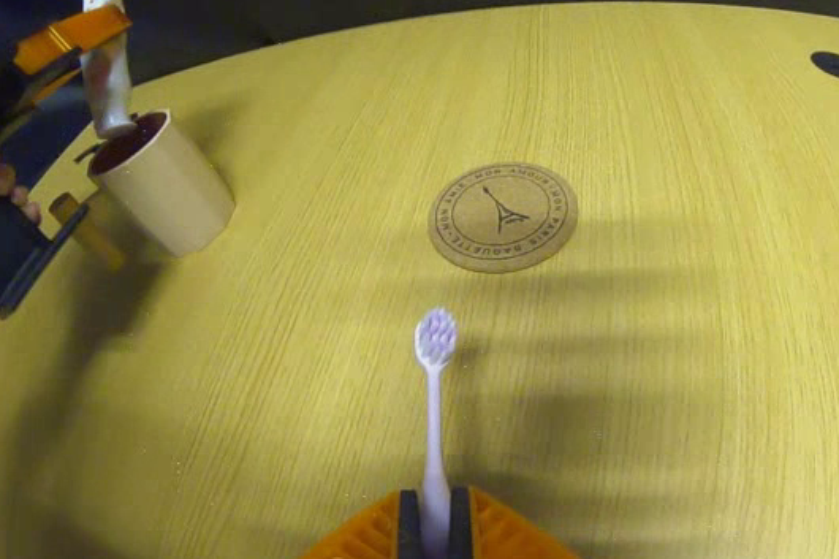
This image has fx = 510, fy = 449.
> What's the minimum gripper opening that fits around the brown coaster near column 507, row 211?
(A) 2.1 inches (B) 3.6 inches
B
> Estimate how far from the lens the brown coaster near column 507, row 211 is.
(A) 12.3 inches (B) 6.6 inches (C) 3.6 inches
A
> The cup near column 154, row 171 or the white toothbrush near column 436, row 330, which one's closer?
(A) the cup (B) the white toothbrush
B
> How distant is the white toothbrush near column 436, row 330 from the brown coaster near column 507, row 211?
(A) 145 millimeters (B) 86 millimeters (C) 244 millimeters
A
